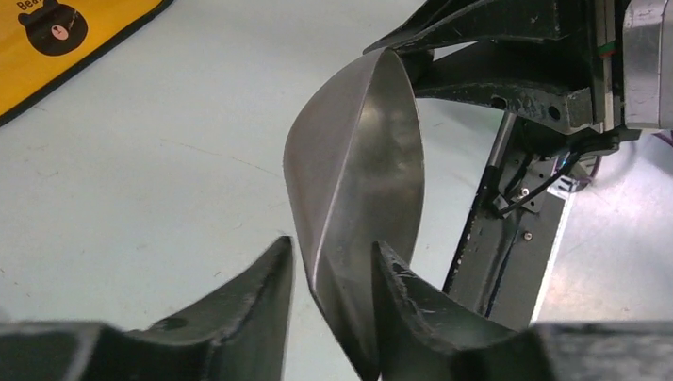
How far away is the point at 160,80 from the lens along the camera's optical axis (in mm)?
425

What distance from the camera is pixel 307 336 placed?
42.8cm

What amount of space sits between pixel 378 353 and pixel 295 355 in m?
0.323

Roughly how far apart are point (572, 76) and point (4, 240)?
0.462m

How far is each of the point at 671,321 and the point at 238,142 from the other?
2.064 ft

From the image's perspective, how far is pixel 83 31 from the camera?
390mm

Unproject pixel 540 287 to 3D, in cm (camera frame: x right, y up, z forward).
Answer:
(25.8, -12.3, 50.8)

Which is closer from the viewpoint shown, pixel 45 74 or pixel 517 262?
pixel 45 74

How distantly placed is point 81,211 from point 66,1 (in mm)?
194

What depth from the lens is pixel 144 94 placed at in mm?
419

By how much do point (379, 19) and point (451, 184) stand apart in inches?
8.73

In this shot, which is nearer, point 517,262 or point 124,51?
point 124,51

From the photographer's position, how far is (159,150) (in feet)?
1.361

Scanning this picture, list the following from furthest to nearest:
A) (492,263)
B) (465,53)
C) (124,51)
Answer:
(492,263) > (124,51) > (465,53)

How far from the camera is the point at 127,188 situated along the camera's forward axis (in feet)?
1.318

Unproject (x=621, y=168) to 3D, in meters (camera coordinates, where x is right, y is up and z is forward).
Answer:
(0.405, 0.031, 0.572)

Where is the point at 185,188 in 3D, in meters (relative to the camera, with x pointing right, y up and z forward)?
(-0.156, 0.002, 0.416)

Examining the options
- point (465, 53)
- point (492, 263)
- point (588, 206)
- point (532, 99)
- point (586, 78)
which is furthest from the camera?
point (588, 206)

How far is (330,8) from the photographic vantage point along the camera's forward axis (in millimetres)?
489

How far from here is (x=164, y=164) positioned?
41.4 cm

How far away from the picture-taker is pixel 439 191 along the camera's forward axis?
49.4 centimetres

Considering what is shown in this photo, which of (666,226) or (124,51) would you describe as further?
(666,226)

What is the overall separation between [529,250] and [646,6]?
441 mm
